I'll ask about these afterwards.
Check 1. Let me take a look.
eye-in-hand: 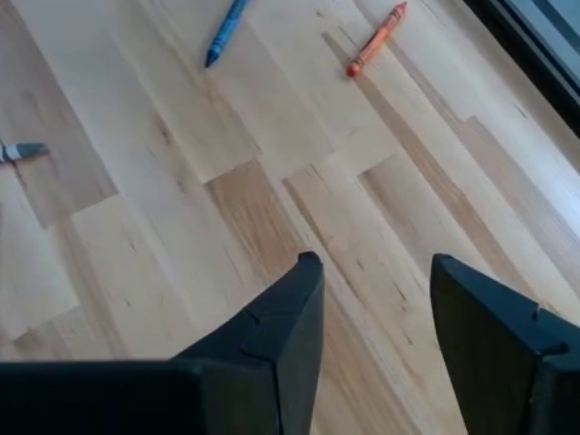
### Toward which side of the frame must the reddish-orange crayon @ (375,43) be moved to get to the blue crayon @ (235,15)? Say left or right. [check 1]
left

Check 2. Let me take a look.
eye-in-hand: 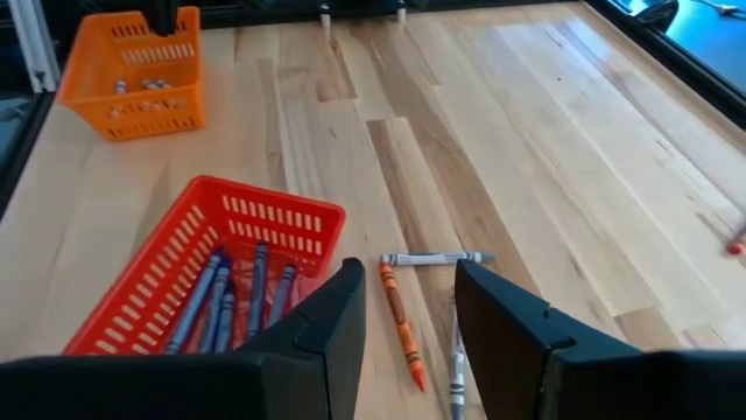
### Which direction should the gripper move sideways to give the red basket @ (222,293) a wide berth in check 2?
right

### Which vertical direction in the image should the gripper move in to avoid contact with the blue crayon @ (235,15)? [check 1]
down

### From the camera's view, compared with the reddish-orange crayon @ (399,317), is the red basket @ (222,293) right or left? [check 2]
left

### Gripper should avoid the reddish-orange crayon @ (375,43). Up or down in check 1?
down

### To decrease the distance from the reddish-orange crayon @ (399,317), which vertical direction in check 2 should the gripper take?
down

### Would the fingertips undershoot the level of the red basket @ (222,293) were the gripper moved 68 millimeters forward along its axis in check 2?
Yes

